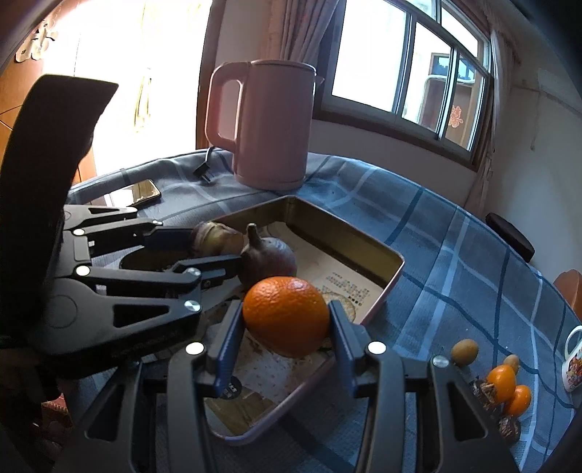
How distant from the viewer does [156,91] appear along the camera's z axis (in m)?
0.846

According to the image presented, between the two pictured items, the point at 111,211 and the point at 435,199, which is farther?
the point at 435,199

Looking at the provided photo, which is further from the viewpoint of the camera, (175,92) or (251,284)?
(175,92)

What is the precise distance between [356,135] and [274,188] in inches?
39.16

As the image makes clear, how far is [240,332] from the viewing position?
0.328 ft

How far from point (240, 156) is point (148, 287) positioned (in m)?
0.326

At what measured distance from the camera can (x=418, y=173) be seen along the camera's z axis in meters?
1.366

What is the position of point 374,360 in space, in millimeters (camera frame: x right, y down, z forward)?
(32, 39, 67)

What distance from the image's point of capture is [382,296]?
0.144 metres

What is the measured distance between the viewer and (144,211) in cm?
27.1

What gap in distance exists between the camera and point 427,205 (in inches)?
12.68

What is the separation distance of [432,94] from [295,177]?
1671 mm

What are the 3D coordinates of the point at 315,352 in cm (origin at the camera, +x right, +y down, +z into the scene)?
(2.3, 7.6, 14.9)

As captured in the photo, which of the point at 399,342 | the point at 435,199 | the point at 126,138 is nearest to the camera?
the point at 399,342

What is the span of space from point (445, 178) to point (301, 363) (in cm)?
201.5

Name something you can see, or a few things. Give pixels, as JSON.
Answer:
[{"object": "tray", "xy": [394, 271]}]

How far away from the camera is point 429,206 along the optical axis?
12.61 inches

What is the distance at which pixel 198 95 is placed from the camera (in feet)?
2.604
